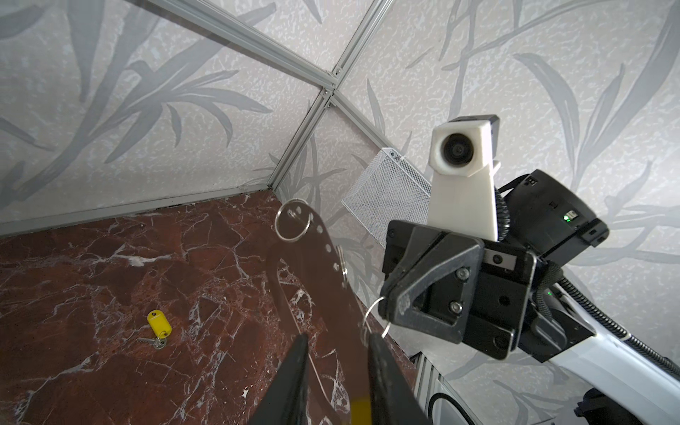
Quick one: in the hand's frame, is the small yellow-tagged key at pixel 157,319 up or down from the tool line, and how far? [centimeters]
down by 24.0 cm

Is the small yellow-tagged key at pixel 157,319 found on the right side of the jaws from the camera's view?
no

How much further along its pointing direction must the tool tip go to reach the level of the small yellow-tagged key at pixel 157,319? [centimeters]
approx. 22.2 cm

